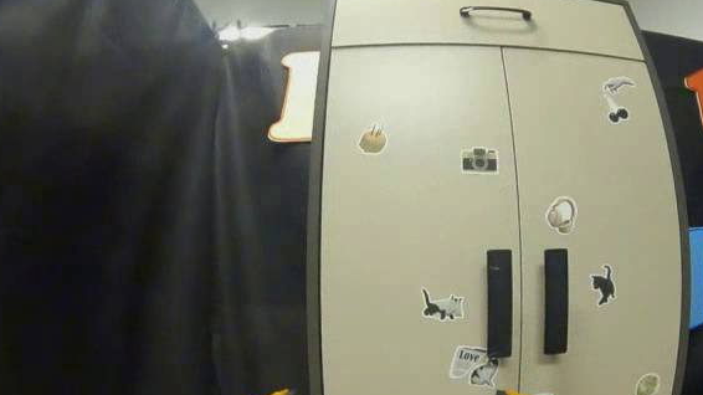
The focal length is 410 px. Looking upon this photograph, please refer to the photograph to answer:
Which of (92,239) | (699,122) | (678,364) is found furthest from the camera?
(699,122)

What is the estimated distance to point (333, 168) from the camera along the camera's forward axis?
49.9 centimetres

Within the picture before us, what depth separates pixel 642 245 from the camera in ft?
1.348

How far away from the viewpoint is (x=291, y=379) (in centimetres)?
90.4

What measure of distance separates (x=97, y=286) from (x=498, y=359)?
64.0cm

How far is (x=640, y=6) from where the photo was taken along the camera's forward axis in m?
1.372

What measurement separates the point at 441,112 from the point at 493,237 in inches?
7.70

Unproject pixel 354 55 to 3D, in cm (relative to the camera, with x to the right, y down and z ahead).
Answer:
(0.0, -23.3, 54.1)

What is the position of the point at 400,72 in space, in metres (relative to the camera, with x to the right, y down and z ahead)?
(0.064, -0.197, 0.522)

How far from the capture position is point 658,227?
410 mm

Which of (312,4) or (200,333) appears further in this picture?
(312,4)

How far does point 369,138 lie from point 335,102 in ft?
0.254

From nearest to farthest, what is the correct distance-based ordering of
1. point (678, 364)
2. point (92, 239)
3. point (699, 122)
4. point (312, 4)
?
point (678, 364), point (92, 239), point (699, 122), point (312, 4)

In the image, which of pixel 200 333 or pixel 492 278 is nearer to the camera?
pixel 492 278

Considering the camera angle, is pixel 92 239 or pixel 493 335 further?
pixel 92 239

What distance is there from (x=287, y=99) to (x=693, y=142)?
1073 mm

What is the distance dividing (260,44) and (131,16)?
0.548m

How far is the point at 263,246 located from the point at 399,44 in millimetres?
656

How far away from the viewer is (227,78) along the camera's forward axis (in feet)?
3.541

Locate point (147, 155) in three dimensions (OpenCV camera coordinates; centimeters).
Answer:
(-42.1, -10.1, 73.8)

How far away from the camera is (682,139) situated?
0.724m

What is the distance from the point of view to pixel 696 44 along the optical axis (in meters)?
0.750

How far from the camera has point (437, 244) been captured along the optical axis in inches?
18.16
